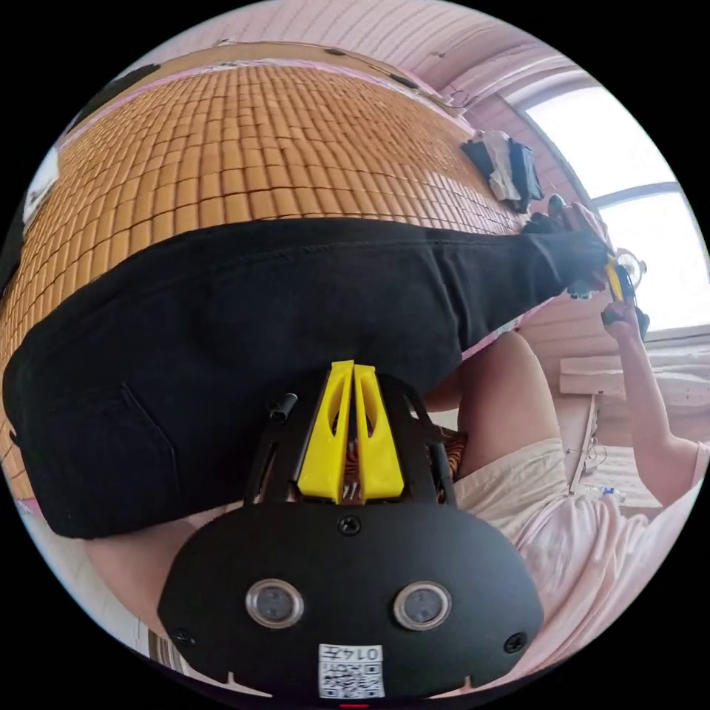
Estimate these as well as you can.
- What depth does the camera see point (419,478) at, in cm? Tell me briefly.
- Estimated at 6.2 cm.
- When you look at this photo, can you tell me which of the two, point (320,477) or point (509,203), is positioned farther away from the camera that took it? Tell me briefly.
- The farther one is point (509,203).
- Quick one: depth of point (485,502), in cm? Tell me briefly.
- The camera is 20.6 cm from point (485,502).
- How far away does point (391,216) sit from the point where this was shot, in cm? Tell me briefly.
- Roughly 25.2 cm from the viewpoint.
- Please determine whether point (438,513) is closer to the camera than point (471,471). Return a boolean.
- true
